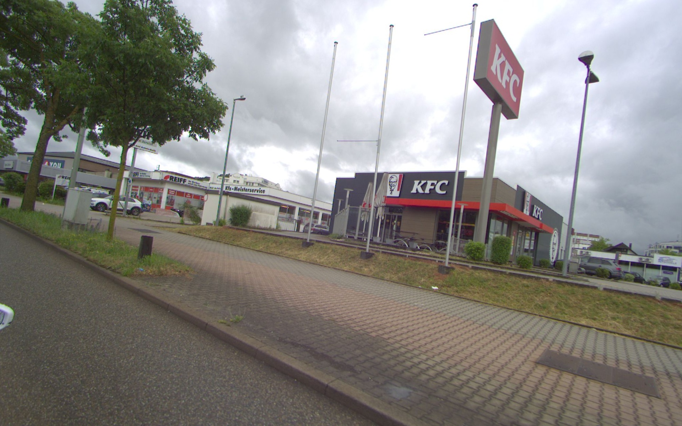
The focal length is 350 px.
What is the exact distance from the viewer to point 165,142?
10422 millimetres

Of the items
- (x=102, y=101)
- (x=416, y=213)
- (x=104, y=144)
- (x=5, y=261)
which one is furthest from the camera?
(x=416, y=213)

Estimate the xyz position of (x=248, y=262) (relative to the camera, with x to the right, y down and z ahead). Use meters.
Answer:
(-2.91, 1.18, 10.87)

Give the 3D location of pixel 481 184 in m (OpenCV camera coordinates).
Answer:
(9.35, -2.49, 23.53)

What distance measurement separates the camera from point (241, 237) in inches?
656

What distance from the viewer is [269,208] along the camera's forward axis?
26.5 metres

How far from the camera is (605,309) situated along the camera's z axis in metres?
8.15

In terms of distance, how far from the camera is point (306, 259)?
13.3m

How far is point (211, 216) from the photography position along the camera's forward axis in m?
24.5

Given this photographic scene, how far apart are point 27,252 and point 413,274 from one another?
9957 millimetres

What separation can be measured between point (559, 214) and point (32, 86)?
1682 inches

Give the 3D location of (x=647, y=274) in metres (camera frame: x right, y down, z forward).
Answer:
(46.34, 7.53, 53.23)

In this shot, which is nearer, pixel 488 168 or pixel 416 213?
pixel 488 168

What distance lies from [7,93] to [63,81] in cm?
997

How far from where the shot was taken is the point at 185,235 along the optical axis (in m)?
17.1

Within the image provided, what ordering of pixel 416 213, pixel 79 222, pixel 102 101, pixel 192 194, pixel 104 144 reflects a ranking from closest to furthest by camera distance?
pixel 102 101, pixel 79 222, pixel 104 144, pixel 416 213, pixel 192 194

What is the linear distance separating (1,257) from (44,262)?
76 centimetres

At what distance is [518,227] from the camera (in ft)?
88.2

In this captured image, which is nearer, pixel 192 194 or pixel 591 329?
pixel 591 329

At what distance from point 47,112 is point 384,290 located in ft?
49.9

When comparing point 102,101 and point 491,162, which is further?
point 491,162

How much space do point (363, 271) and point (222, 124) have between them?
6.39 m

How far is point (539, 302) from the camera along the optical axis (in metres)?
8.80
